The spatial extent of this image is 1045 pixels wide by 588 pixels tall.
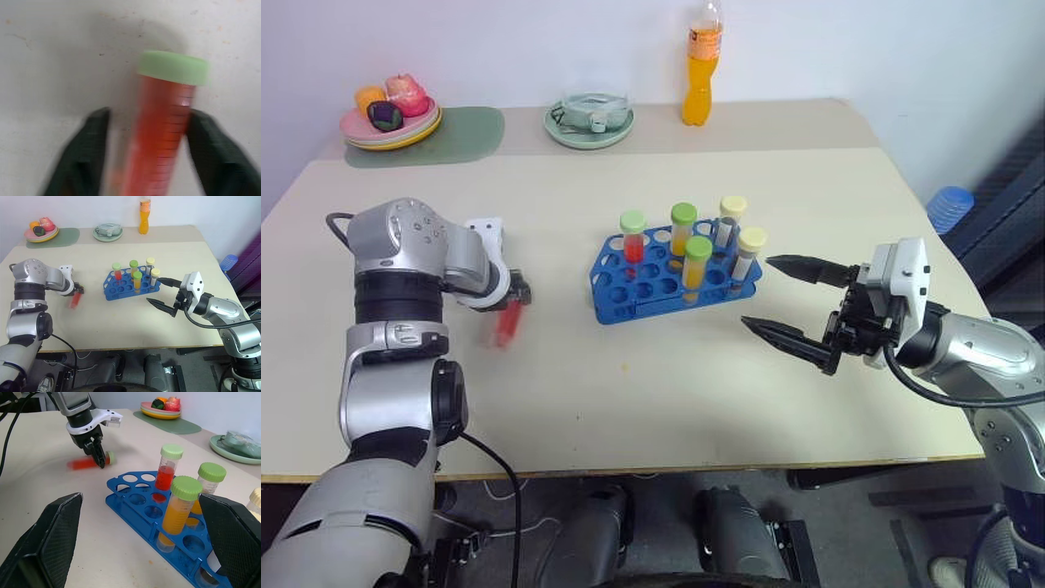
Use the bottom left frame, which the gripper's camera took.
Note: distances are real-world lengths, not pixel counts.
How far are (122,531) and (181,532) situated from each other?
3.72 inches

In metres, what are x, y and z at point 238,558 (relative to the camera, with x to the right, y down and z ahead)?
(0.042, 0.027, 0.069)

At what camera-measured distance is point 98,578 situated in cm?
21.8

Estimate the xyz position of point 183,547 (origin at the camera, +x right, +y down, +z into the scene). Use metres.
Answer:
(0.065, 0.070, 0.214)

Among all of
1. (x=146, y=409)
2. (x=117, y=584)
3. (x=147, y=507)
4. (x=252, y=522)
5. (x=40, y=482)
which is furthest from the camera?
(x=146, y=409)

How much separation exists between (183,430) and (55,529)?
2.403 ft

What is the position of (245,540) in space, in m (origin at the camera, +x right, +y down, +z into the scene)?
(0.042, 0.019, 0.065)

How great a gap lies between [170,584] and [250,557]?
18.8 centimetres

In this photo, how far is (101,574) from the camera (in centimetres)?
22.3

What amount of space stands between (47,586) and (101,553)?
0.19 metres

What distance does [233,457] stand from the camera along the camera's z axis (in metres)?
0.52

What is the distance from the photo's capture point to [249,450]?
50.7 centimetres

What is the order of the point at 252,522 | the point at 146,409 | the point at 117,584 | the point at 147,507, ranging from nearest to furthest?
the point at 252,522 < the point at 117,584 < the point at 147,507 < the point at 146,409

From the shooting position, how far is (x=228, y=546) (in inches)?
2.93

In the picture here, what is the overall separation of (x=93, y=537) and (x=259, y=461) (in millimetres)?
515

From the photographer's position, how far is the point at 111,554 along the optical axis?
0.25m

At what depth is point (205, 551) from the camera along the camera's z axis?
0.698 feet

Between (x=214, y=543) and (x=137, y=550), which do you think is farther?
(x=137, y=550)

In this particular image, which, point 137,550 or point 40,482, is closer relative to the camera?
point 137,550

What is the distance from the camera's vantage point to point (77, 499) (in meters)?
0.09

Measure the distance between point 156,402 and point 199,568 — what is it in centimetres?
74.7

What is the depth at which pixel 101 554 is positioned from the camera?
0.801 feet
